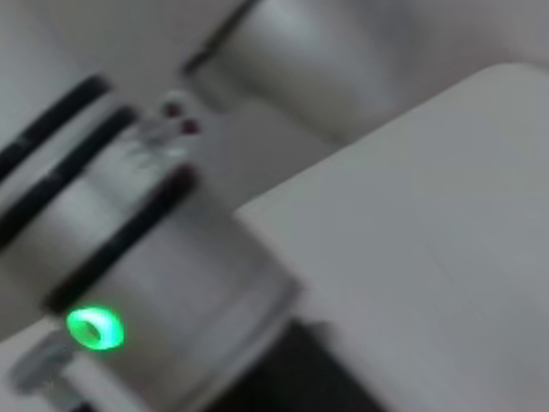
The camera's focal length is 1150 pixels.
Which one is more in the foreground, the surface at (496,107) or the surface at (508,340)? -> The surface at (508,340).
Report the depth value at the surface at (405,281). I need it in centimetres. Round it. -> 67 cm.
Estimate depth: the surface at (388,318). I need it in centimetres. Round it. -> 65 cm.
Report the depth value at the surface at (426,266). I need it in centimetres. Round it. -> 67 cm.
